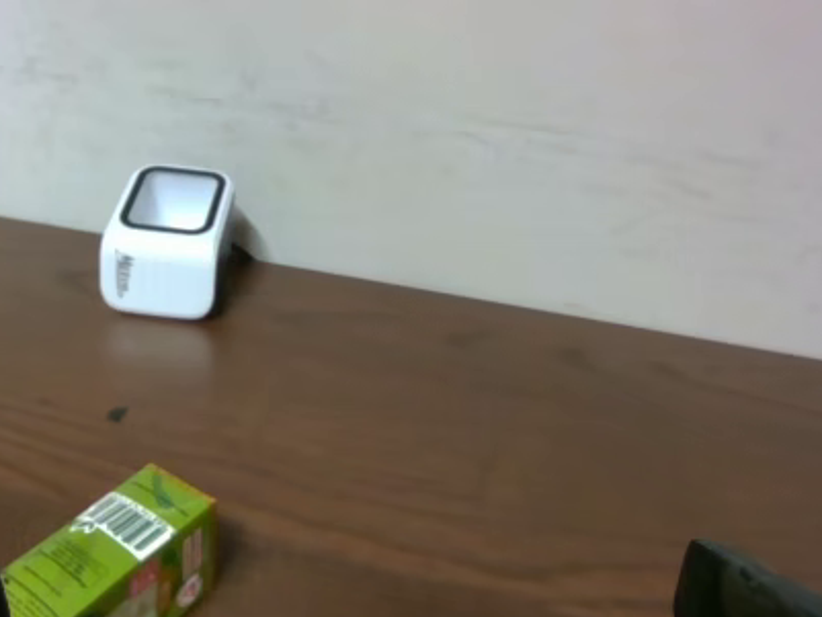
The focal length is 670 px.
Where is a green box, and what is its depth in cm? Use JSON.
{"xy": [109, 583], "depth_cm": 22.1}
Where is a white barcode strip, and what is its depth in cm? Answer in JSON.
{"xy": [117, 515], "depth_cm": 24.8}
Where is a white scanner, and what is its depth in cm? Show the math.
Location: (167, 228)
Endpoints: (106, 233), (228, 248)
Apparent span = √((228 - 106)² + (248 - 233)²) = 123 px
Physical span ≈ 8.8 cm
Depth = focal length · physical span / apparent span = 670 · 8.8 / 123 = 47.9 cm
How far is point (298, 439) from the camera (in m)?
0.39
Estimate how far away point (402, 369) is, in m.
0.47
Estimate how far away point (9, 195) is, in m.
0.64
